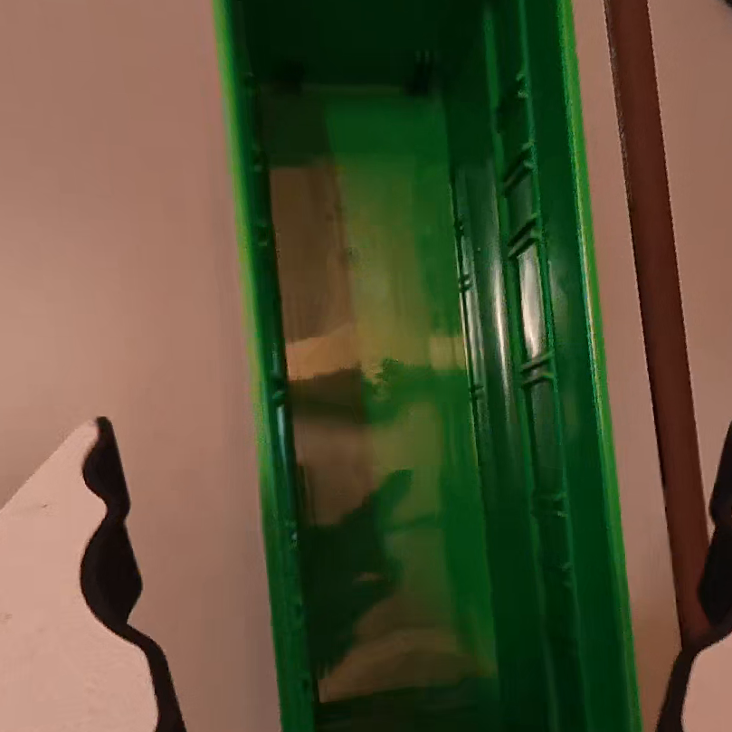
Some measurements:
- hey which is further back, the spot at (59, 654) or the spot at (133, 380)
- The spot at (133, 380) is deeper.
- Who's closer to the camera, the spot at (679, 242) or the spot at (477, 676)?
- The spot at (477, 676) is closest.
- depth from camera for the spot at (283, 24)
Measure in inches.
- That's 11.2 in.
- What's the camera depth reading for the spot at (4, 156)? Measure in inches.
- Close to 12.1 in.
- How far off is the spot at (133, 439) from whoever took this picture? Measure in inches.
- It's roughly 11.6 in from the lens.
- Please give distance of the spot at (133, 439) from the spot at (283, 24). Measure in inches.
- 6.4 in
